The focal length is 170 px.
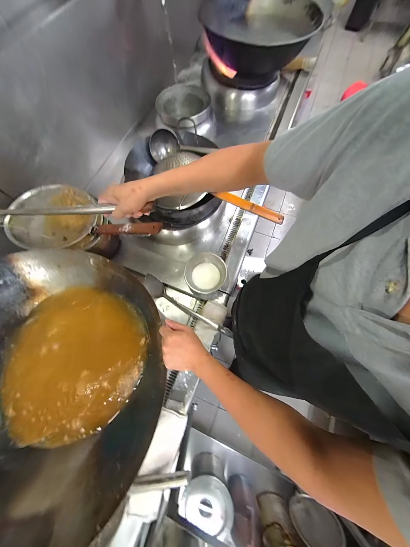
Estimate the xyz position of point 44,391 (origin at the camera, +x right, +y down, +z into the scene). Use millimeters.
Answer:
(-476, 350, 519)

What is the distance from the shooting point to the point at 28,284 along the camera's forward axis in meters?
0.579

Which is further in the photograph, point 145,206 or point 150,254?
point 150,254

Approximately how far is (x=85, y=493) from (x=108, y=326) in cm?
38.8

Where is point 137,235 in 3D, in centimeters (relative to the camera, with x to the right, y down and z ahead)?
(-21.0, -11.7, 54.2)

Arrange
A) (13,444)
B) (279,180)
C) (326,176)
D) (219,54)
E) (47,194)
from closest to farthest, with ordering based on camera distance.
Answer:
(326,176) < (279,180) < (13,444) < (47,194) < (219,54)

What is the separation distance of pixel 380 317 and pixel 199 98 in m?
1.407

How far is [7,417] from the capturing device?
0.491 meters

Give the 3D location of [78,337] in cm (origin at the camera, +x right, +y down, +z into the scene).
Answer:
(-42.4, 21.5, 58.6)

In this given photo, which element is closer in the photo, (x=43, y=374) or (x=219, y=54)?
(x=43, y=374)

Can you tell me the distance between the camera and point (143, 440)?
1.368 feet

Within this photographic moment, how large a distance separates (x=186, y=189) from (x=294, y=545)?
137.3 centimetres

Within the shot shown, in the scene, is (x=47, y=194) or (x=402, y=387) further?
(x=47, y=194)

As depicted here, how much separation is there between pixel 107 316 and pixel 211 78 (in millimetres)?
1479

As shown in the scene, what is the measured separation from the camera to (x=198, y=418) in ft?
3.695

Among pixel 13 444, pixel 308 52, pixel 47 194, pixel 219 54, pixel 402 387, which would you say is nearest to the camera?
pixel 402 387

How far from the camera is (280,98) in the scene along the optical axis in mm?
1168

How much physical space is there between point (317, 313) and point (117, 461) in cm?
53.8

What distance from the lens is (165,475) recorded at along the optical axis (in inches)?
20.70

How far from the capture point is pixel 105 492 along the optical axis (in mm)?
366

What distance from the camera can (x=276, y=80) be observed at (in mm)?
1089

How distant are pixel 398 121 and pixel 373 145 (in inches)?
0.85

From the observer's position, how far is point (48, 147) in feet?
2.483
